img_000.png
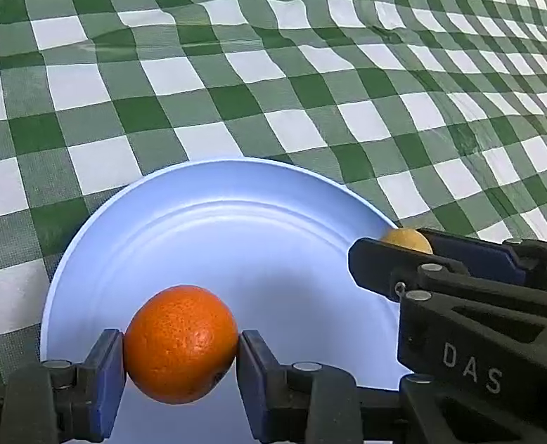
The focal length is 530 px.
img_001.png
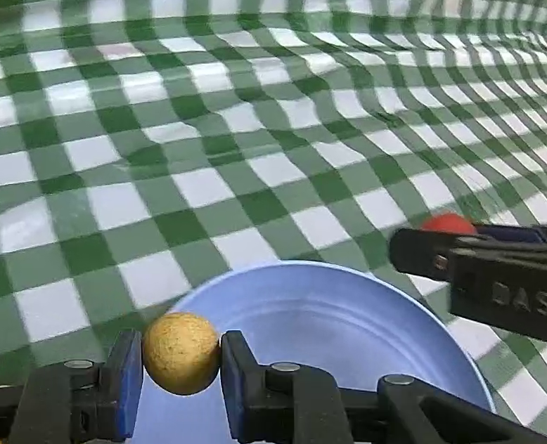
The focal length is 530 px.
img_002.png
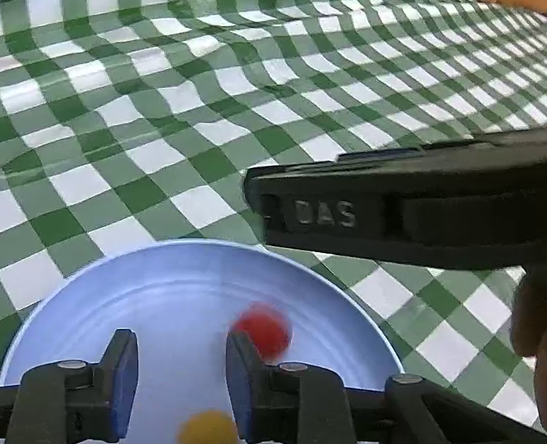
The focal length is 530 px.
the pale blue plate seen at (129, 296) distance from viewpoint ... 27.4 cm
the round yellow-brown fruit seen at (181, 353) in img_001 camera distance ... 13.3 cm
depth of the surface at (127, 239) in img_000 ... 23.5 cm
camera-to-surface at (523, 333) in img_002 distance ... 12.1 cm
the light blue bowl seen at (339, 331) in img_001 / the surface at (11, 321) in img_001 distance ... 18.6 cm
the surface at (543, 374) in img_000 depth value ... 9.4 cm
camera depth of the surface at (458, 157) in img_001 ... 48.2 cm
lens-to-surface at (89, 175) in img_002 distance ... 34.5 cm
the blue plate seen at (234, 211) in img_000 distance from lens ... 26.9 cm
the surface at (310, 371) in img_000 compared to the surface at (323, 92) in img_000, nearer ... The surface at (310, 371) in img_000
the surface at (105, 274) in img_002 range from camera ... 26.6 cm
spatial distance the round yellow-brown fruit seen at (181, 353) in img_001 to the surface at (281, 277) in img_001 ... 16.6 cm
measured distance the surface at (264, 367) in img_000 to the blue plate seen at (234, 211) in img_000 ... 16.1 cm
